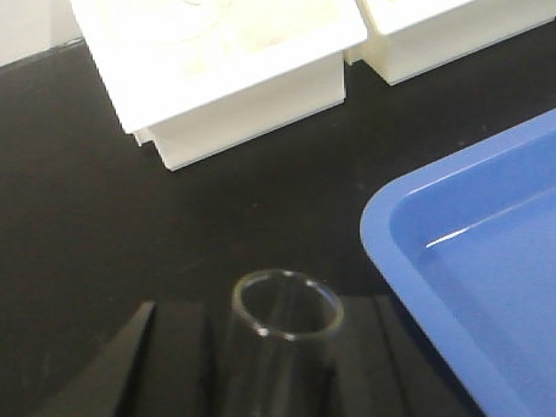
Find the blue tray. Give the pixel, then the depth in centimeters.
(x=546, y=239), 29.4 cm
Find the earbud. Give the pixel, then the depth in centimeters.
can't see any earbud
